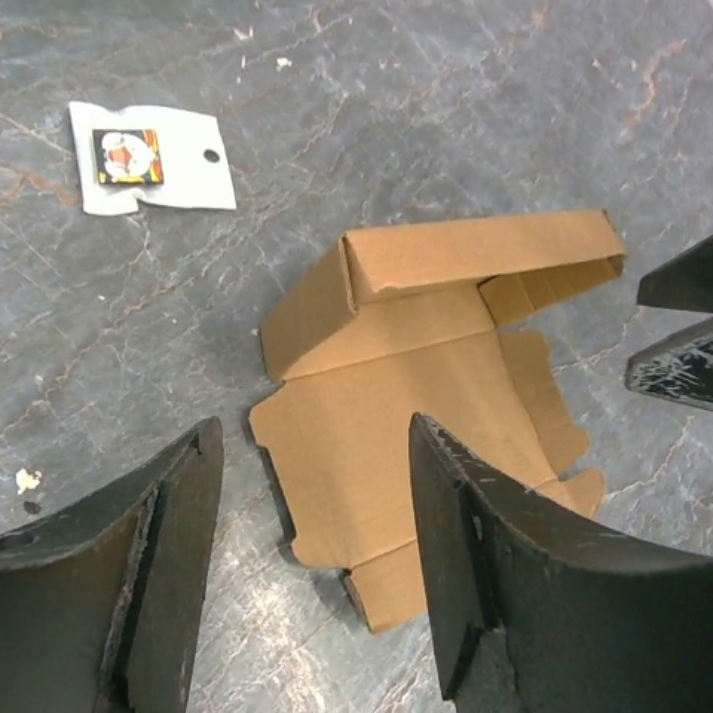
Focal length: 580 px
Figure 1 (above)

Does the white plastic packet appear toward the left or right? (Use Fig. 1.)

left

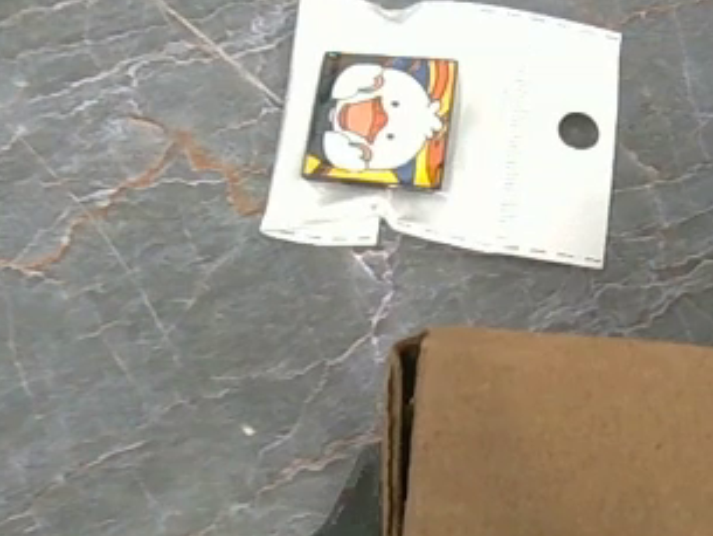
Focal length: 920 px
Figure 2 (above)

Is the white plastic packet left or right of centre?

right

